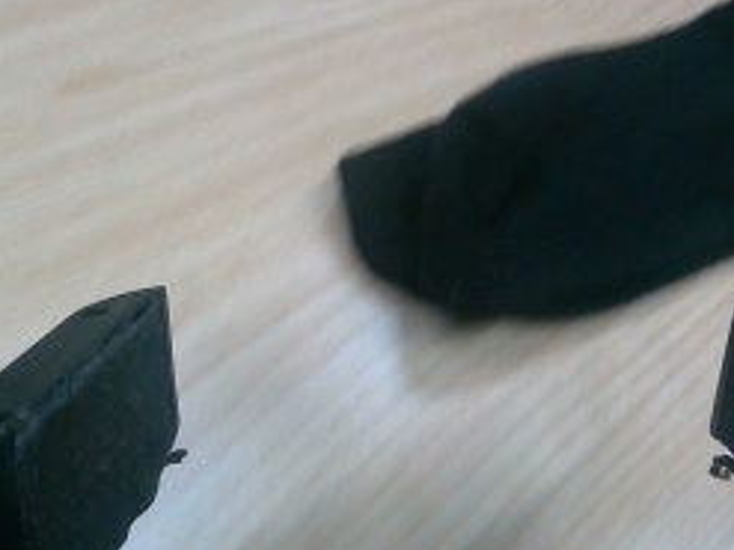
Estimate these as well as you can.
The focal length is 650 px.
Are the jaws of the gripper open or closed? Open
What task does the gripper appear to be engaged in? The gripper appears to be approaching a dark fabric item, possibly in order to pick it up.
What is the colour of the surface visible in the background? The surface is a pale beige, light wood colour.
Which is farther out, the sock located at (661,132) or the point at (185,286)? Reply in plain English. the sock located at (661,132)
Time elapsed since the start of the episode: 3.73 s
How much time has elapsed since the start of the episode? 3.73 s
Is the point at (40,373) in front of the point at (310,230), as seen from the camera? Yes.
